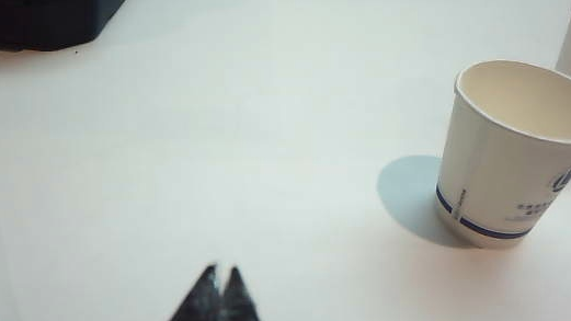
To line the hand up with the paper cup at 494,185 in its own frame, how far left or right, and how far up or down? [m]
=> Right by 0.120 metres, down by 0.084 metres.
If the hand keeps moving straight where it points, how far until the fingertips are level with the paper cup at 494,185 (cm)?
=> 13.1 centimetres.
